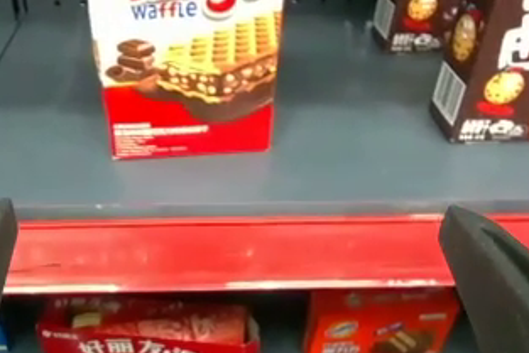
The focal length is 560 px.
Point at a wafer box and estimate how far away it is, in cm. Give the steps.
Position in the image: (183, 43)
Opposite edges: (93, 46), (279, 46)
Apparent size = 279 − 93 = 186 px
True size ≈ 10.5 cm
Depth = focal length × true size ÷ apparent size = 560 × 10.5 ÷ 186 = 31.6 cm
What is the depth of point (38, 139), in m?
0.372
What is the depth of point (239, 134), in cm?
34.9
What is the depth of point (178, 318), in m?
0.628
